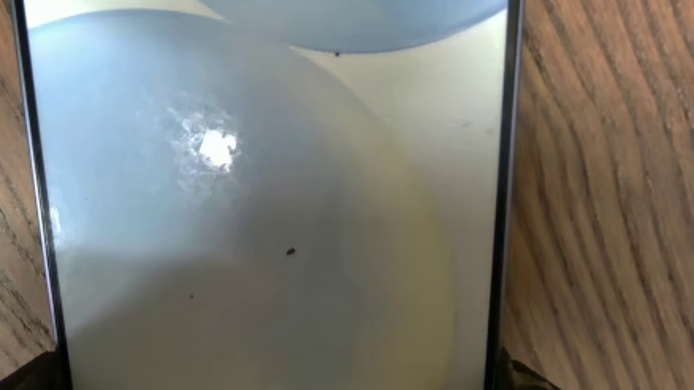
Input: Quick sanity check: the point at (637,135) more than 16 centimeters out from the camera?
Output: no
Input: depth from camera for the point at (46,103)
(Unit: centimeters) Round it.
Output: approximately 7 centimeters
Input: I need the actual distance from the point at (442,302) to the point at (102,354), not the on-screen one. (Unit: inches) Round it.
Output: approximately 2 inches
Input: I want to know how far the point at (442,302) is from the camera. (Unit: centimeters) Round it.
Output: approximately 8 centimeters
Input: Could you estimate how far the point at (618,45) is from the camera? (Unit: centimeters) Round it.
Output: approximately 9 centimeters
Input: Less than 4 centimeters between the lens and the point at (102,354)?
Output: no
